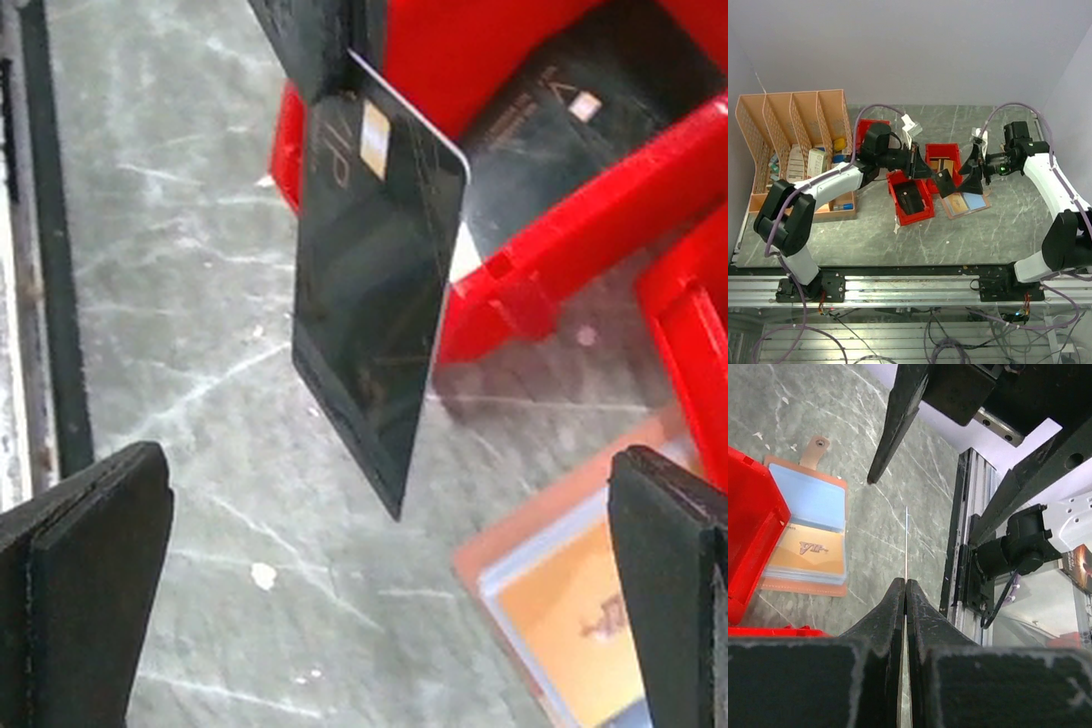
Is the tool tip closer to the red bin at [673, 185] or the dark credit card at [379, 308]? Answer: the dark credit card
